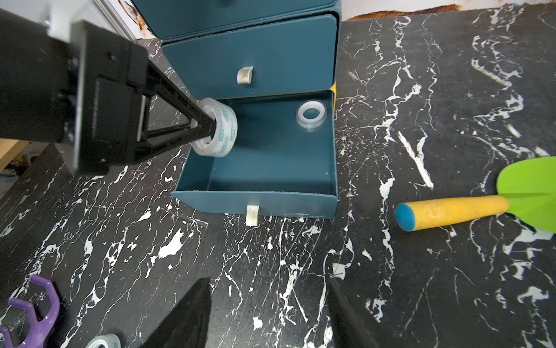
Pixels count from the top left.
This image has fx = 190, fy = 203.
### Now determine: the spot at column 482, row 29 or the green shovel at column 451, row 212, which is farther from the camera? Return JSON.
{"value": "spot at column 482, row 29"}

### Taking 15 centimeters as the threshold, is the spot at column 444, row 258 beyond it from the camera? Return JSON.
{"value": true}

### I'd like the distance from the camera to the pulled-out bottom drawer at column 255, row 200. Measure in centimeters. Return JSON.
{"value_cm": 21.5}

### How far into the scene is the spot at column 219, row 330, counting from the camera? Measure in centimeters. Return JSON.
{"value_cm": 21.0}

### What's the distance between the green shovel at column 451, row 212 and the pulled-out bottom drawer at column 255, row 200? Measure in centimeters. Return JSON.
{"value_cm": 19.0}

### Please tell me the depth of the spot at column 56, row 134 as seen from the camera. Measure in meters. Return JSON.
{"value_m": 0.116}

